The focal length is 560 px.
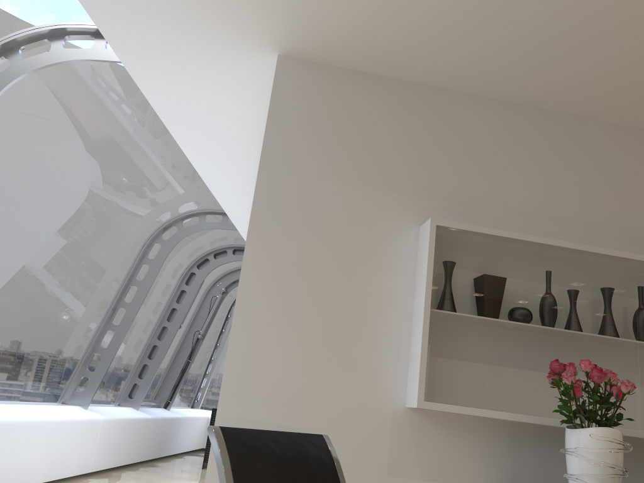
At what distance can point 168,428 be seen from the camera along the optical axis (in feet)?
28.2

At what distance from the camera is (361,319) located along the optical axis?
2780 mm

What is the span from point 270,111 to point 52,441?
425cm

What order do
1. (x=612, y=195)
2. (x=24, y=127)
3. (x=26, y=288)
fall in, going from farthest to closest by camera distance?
(x=26, y=288) > (x=24, y=127) > (x=612, y=195)

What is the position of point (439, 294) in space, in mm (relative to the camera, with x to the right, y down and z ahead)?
(571, 254, 2702)

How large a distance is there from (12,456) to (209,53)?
12.8 ft

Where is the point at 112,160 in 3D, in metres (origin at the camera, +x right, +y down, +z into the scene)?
(-2.01, -0.78, 5.34)

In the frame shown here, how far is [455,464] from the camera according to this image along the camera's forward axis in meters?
2.66

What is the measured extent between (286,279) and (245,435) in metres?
0.93

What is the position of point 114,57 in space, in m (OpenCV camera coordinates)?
(-1.35, -1.20, 3.62)

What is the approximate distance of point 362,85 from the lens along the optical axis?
3137 millimetres

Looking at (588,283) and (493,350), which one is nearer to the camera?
(493,350)

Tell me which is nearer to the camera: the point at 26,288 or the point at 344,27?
the point at 344,27

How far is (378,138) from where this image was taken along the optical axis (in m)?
3.07

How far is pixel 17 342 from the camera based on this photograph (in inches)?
208

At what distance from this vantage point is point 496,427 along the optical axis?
274 centimetres

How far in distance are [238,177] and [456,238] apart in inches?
103

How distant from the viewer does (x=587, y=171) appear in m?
3.22

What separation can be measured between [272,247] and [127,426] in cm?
534

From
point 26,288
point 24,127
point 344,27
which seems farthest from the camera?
point 26,288

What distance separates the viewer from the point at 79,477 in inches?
242

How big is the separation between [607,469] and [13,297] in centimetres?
480

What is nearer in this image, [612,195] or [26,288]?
[612,195]
